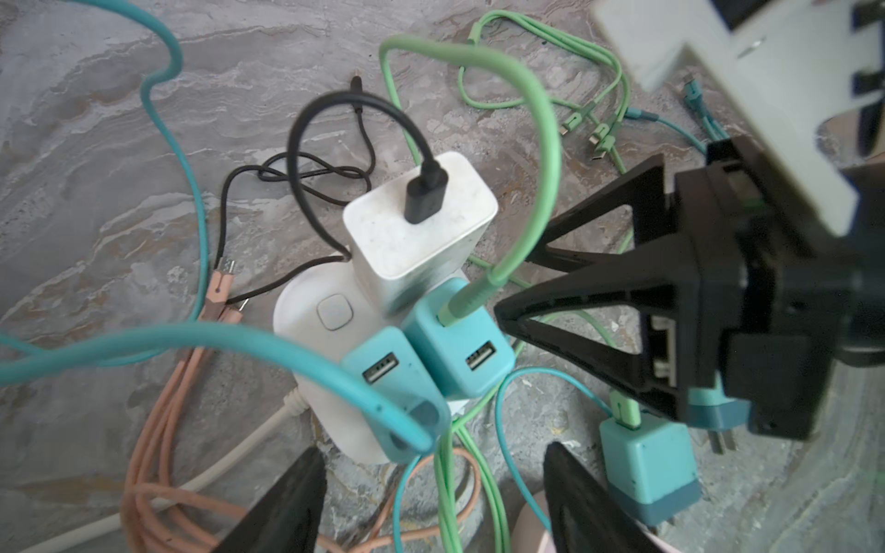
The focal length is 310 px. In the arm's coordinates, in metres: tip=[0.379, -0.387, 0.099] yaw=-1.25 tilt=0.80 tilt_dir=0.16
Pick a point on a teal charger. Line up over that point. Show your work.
Teal charger: at (465, 352)
Where the gripper would land: (429, 457)
Offset right in the picture ≈ 0.014 m
Offset up in the picture ≈ 0.032 m
Picture right, in the arm's axes = (cos(yaw), sin(yaw)) = (cos(-1.25), sin(-1.25)) = (0.315, -0.949)
Picture up, in the arm's axes = (-sin(yaw), cos(yaw)) = (0.949, 0.315)
Move = offset right · picture right + offset up · picture up = 0.014 · (0.315, -0.949) + 0.032 · (0.949, 0.315) = (0.035, -0.003) m
Target = tip + move = (0.379, -0.387) + (0.035, -0.003) = (0.414, -0.390) m
Distance to move = √(0.035² + (-0.003)²) = 0.035 m
Lined up to begin with (within 0.02 m)? 0.035 ≥ 0.02, so no
